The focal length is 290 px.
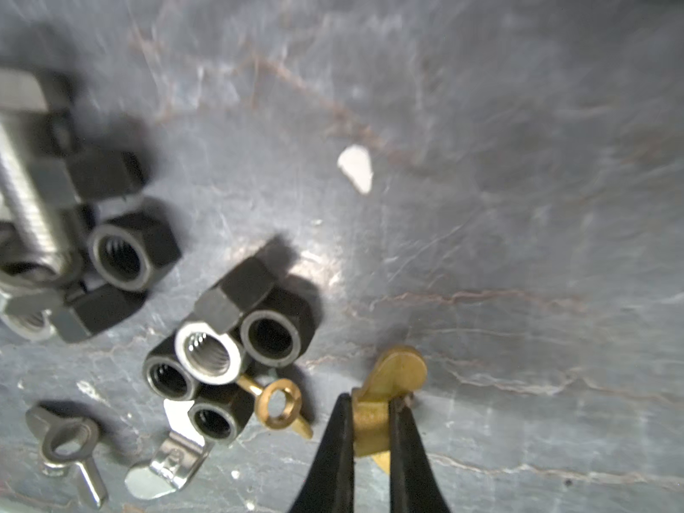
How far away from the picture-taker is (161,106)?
89mm

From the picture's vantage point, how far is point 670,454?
0.297 feet

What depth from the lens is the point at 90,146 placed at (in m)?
0.10

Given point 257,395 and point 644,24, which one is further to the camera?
point 257,395

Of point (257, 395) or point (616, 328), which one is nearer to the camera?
point (616, 328)

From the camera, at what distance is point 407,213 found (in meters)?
0.08

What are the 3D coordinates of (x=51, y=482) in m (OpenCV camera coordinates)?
(-0.162, 0.118, 0.185)

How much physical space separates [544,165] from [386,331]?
0.07 meters

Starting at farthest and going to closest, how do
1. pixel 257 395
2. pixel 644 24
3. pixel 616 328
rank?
pixel 257 395 > pixel 616 328 > pixel 644 24

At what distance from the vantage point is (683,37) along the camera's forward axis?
0.179ft

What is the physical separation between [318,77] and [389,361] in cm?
7.7

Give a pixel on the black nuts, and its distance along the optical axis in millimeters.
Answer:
(257, 328), 100 millimeters

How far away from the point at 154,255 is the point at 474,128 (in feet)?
0.33

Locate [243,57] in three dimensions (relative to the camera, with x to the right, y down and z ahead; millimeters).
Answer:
(-26, -50, 79)

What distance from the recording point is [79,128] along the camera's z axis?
98 millimetres

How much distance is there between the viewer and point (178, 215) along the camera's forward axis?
10.1 centimetres

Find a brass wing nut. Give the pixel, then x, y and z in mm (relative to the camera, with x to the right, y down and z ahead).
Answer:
(396, 372), at (17, 33, 88)

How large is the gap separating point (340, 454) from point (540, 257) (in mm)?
72

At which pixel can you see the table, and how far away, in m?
(571,178), 0.069 m

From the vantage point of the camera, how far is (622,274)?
0.07 m
